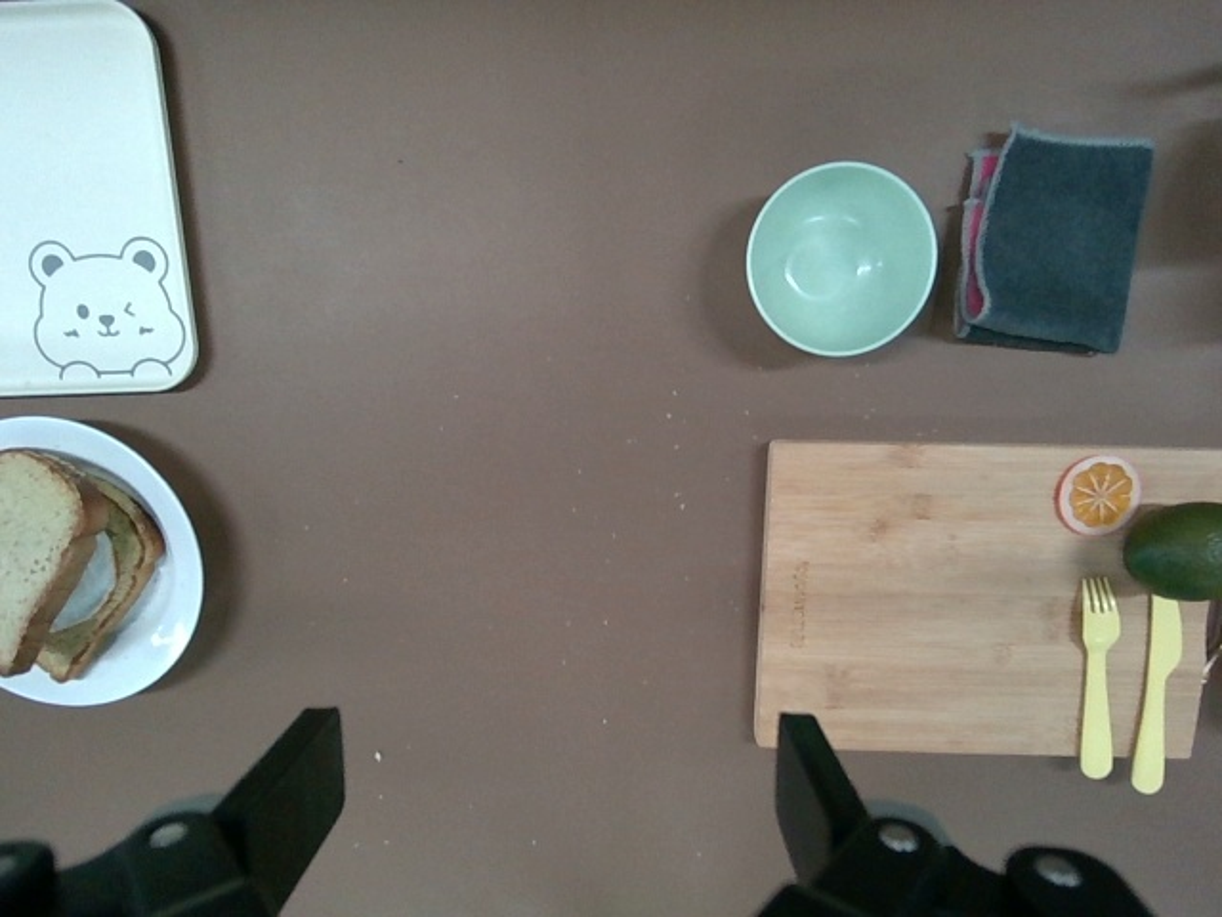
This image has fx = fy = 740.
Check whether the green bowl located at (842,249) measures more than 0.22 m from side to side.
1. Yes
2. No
2.
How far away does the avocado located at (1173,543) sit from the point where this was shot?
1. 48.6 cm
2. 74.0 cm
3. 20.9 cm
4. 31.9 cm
1.
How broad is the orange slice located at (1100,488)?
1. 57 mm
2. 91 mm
1.
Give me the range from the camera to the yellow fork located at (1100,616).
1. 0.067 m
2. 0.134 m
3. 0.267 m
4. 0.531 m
4.
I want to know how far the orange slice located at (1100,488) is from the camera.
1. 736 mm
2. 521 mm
2.
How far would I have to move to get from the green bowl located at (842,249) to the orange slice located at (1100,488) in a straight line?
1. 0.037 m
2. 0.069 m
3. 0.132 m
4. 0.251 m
4.
